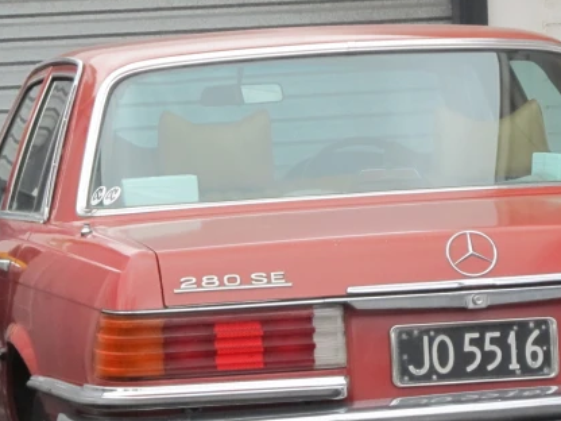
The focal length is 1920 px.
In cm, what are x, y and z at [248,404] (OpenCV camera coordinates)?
(-8, 49, 481)

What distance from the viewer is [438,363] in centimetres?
490

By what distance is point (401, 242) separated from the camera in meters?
4.94

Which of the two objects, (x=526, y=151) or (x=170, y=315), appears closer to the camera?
(x=170, y=315)

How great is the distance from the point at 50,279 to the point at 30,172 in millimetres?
1239

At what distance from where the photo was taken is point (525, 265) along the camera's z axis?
194 inches

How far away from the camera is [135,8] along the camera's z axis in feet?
35.1

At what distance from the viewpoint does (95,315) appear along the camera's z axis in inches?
195

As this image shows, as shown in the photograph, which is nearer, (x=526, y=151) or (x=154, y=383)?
(x=154, y=383)

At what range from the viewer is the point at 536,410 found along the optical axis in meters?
4.82

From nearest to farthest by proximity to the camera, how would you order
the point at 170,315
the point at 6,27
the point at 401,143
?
the point at 170,315, the point at 401,143, the point at 6,27

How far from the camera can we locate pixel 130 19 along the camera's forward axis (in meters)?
10.7

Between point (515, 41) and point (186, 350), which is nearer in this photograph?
point (186, 350)

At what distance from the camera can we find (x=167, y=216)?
5545 millimetres

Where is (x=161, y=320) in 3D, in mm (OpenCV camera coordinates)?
(-298, 274, 4800)

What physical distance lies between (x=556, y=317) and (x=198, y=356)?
929 millimetres

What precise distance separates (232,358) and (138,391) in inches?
9.8

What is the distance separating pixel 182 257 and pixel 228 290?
15 centimetres

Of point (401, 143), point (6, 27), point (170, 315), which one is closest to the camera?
point (170, 315)

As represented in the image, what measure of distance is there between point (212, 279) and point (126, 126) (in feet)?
3.95

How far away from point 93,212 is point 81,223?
0.06 metres

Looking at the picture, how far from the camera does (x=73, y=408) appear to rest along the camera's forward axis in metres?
5.06

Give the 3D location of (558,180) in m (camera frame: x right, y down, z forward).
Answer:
(0.86, -0.09, 5.88)
